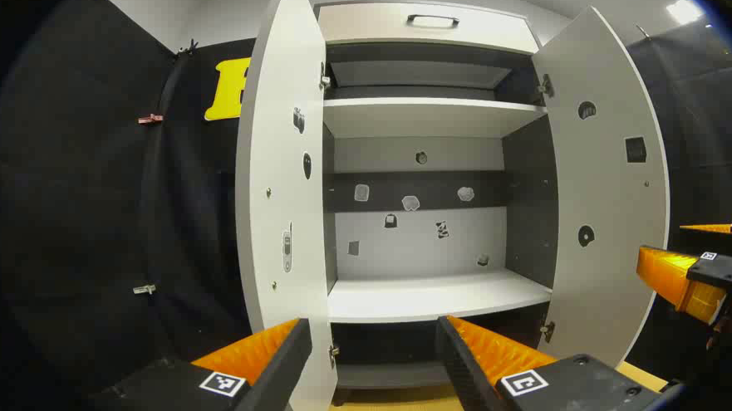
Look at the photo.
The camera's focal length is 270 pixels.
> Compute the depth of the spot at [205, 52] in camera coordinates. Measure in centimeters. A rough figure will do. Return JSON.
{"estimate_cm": 82}
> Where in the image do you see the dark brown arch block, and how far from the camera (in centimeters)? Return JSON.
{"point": null, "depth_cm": null}
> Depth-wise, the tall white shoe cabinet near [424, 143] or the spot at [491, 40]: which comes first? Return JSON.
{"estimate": "spot at [491, 40]"}
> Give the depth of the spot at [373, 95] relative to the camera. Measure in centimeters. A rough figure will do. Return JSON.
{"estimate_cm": 70}
